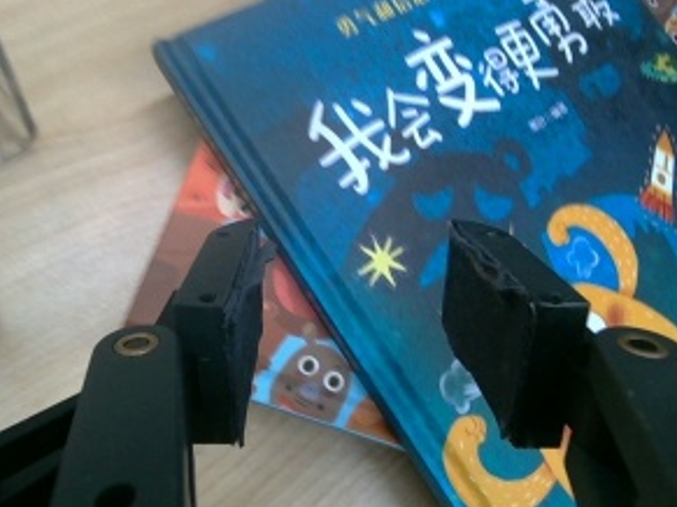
Estimate depth: the blue book at pixel (557, 150). Measure in cm. Leave out the unit. 20
Given point (122, 31) and point (205, 222), return the one closer to the camera. point (205, 222)
What's the distance from my viewpoint to point (305, 3) in cm? Leave out the unit. 18
Would you say point (73, 143) is behind point (654, 324), depth-wise, from the camera's view? Answer yes or no. no
What is the distance between the camera and point (168, 91) in cm? Leave out the unit. 19
Checking: how far is point (254, 138) from my camera right now in cm? Leave out the unit. 16
